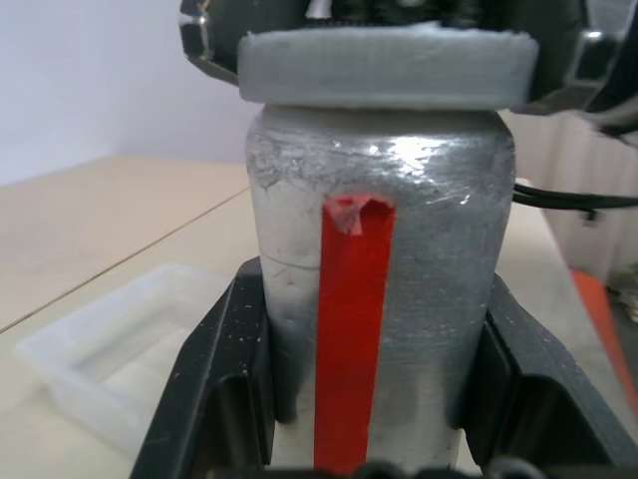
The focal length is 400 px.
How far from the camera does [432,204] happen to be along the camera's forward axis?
5.5 cm

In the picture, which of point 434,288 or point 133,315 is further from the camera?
point 133,315

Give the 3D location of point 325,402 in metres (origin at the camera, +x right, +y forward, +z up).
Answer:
(0.001, 0.064, -0.026)

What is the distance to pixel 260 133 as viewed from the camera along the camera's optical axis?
6.1 centimetres

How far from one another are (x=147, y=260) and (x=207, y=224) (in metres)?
0.09

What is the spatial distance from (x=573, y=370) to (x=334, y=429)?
39 mm

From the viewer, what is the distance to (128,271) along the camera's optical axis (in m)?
0.32

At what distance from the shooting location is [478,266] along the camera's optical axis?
0.198 feet

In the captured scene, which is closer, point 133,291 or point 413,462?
point 413,462

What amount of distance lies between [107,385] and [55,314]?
0.09m

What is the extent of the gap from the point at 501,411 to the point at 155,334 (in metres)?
0.22

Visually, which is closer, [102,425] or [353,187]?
[353,187]

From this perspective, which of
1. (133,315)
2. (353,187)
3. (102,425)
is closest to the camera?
(353,187)

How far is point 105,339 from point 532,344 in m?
0.24

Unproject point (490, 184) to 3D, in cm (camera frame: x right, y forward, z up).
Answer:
(2.5, 5.7, 0.8)

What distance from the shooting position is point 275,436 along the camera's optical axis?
0.08 meters

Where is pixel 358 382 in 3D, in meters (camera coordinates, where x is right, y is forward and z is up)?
(0.006, 0.062, -0.022)

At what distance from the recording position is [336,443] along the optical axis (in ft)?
0.22

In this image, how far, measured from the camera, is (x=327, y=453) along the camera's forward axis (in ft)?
0.22

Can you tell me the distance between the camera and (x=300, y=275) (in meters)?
0.06

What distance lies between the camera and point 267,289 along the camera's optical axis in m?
0.07

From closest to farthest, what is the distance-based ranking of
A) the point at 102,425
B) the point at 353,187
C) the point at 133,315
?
1. the point at 353,187
2. the point at 102,425
3. the point at 133,315
